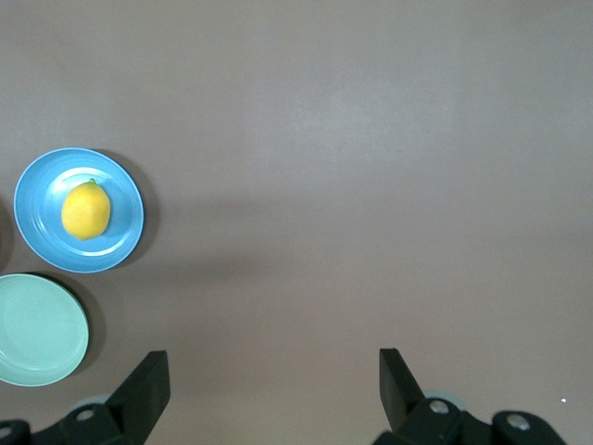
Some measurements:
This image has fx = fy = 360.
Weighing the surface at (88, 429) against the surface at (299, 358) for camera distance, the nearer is the surface at (88, 429).
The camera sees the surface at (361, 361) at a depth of 643 millimetres.
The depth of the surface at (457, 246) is 611 millimetres.
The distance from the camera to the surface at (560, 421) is 673 millimetres.
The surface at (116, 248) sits 584 millimetres from the camera.
